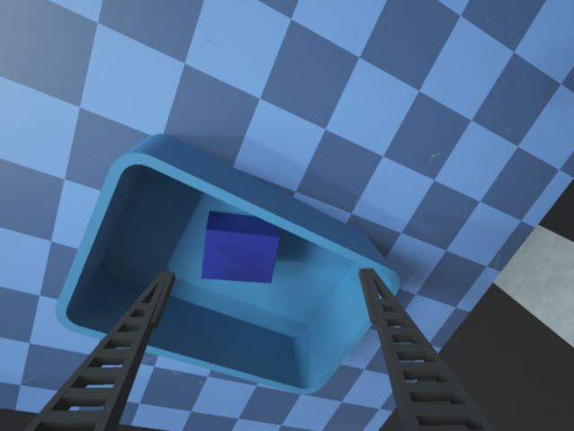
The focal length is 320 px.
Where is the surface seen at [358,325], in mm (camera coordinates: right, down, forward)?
(44, 68, 195)

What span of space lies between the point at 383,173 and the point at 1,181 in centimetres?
22.3

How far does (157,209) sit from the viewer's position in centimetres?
19.1

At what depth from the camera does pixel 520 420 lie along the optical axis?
2003mm

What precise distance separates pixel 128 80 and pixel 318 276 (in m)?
0.17

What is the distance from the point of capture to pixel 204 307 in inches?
8.82

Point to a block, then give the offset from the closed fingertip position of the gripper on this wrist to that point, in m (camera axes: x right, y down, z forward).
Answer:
[239, 248], offset (-0.017, -0.008, 0.030)

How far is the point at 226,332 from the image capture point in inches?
8.43

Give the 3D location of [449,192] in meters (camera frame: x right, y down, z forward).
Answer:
(0.112, -0.016, 0.219)

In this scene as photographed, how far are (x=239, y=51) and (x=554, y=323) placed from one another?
1507 millimetres

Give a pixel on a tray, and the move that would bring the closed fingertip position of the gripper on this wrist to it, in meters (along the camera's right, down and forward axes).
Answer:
[213,314], offset (-0.042, 0.043, 0.074)

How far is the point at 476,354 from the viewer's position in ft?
5.52

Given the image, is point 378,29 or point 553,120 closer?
point 378,29

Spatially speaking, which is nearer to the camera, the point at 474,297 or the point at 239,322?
the point at 239,322

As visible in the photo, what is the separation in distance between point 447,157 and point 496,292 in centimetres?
164.3

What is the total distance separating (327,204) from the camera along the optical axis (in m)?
0.21

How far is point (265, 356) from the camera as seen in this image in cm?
21.4

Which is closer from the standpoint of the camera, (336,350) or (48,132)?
(48,132)

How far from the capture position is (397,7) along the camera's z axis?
16.9cm
